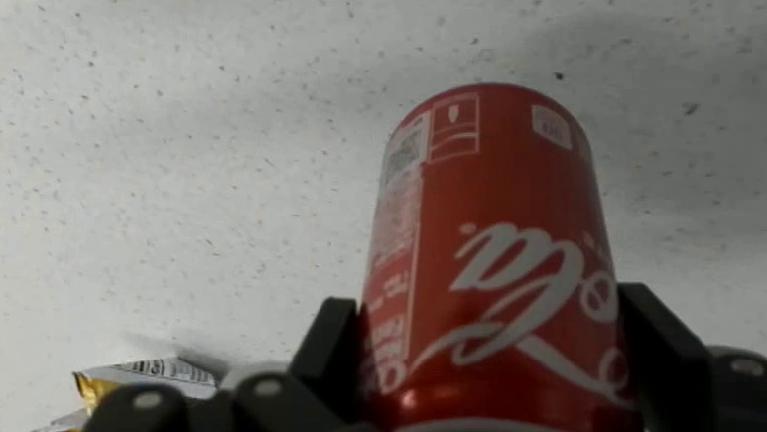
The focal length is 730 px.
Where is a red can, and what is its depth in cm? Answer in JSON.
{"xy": [495, 377], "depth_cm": 12.3}
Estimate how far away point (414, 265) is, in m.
0.15
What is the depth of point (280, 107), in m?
0.33
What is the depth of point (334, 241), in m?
0.39
